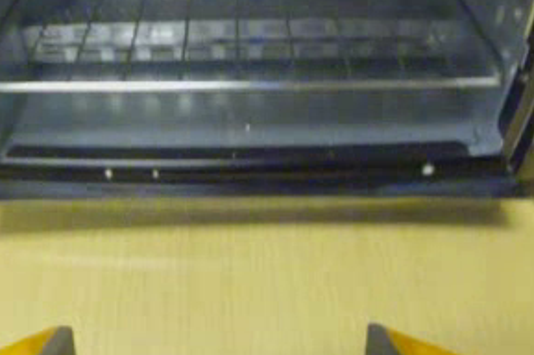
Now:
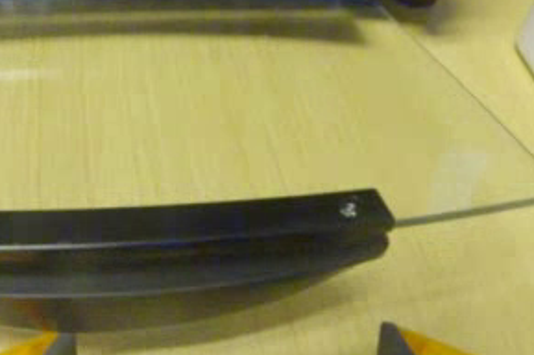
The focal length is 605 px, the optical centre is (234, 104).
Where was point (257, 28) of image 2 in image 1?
[405, 215]
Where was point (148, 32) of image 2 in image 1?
[298, 219]
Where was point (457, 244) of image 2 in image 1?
out of view
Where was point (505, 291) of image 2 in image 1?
out of view
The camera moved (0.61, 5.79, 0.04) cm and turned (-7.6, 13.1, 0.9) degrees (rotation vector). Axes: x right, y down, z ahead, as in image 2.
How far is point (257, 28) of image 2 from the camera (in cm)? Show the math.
In image 1: (405, 215)
Lens distortion: too large to triangulate
Estimated depth ≈ 27.1 cm
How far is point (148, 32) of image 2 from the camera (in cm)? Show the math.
In image 1: (298, 219)
Lens distortion: too large to triangulate
Estimated depth ≈ 25.8 cm
